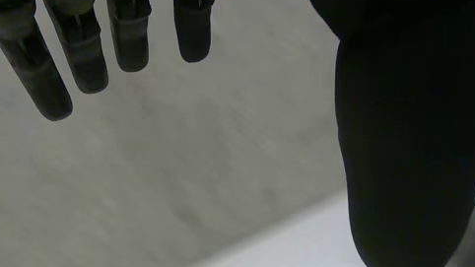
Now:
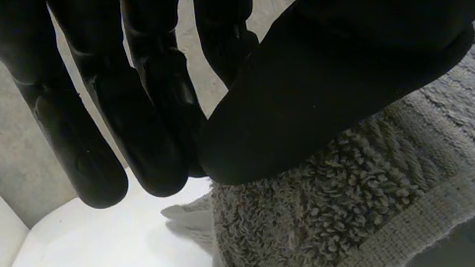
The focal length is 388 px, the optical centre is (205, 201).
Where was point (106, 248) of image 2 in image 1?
out of view
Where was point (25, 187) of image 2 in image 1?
out of view
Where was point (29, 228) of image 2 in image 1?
out of view
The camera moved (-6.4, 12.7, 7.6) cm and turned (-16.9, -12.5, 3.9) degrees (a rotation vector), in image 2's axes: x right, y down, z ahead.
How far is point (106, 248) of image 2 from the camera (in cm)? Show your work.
In image 1: out of view, so can't triangulate
Depth ≈ 42.9 cm
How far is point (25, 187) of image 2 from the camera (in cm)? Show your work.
In image 1: out of view, so can't triangulate
Depth ≈ 66.5 cm
